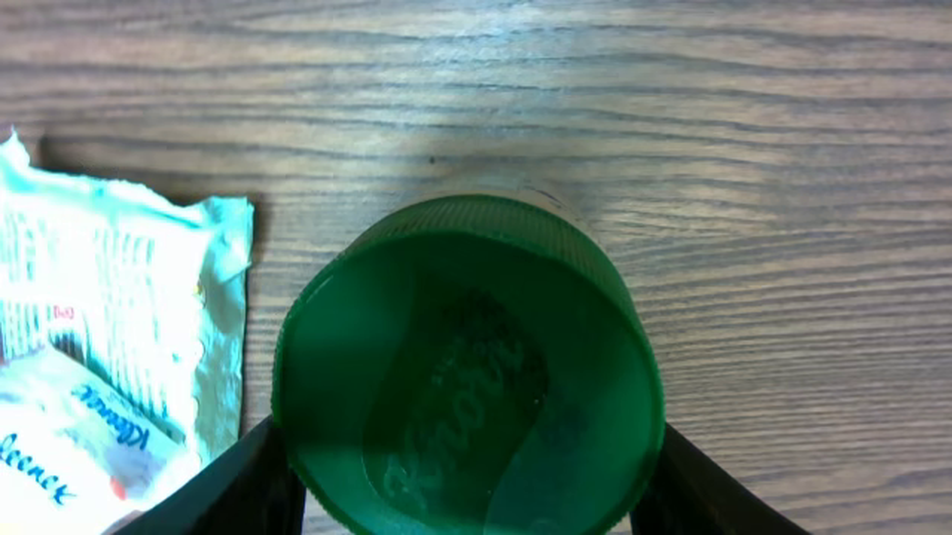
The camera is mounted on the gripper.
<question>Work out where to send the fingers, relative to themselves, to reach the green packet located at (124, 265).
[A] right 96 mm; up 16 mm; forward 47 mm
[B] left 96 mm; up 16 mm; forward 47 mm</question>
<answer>[B]</answer>
